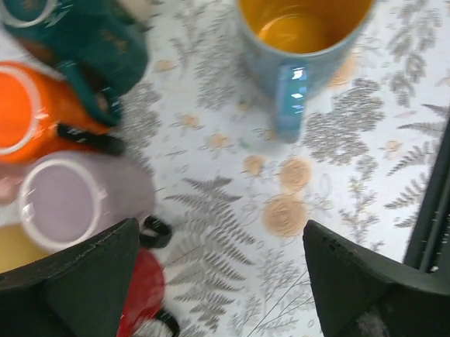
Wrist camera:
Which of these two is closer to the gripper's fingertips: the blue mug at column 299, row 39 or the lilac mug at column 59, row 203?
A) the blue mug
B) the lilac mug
B
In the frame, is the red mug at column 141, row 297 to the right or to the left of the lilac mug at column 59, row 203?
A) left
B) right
B
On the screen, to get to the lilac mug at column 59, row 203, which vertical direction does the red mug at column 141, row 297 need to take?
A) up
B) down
A
